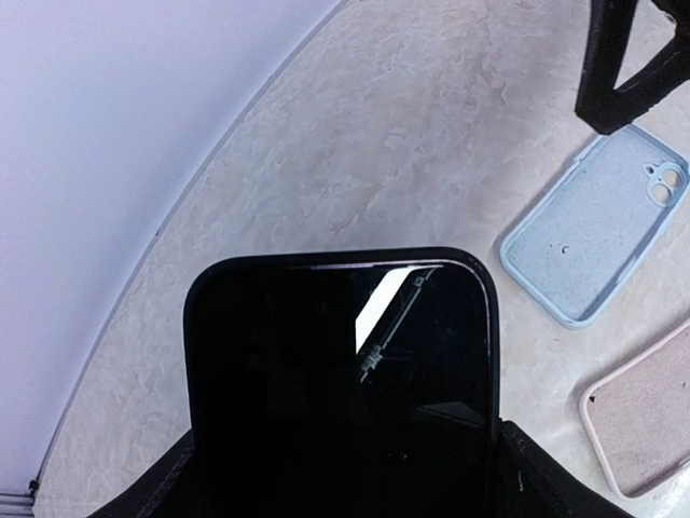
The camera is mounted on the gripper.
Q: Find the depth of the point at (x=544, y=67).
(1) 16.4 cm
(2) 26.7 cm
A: 2
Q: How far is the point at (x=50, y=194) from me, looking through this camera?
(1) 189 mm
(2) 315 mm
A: 2
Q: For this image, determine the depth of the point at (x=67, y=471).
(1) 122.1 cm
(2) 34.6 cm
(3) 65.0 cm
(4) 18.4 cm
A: 2
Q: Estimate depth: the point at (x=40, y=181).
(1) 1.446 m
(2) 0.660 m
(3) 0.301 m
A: 3
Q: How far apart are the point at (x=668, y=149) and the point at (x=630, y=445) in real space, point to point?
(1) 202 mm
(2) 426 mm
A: 1
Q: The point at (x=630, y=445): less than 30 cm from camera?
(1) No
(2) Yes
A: 2
